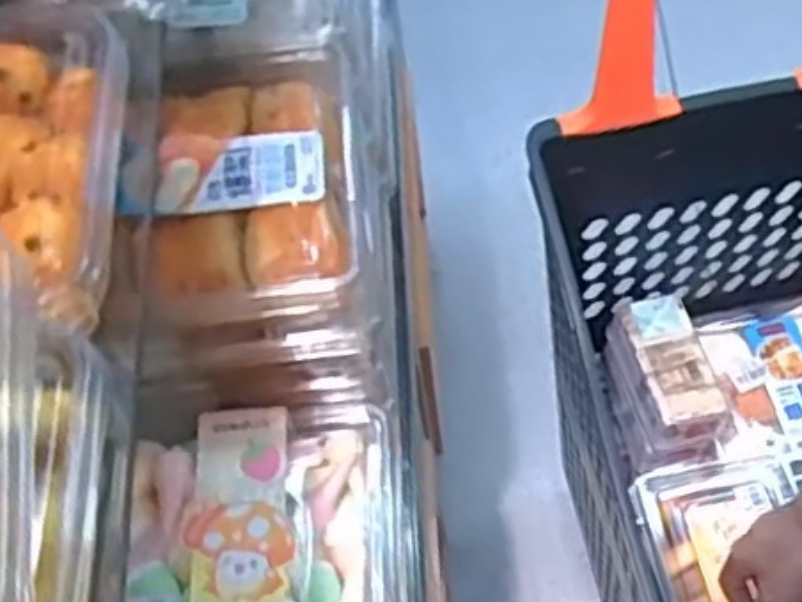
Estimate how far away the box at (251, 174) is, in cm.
65.6
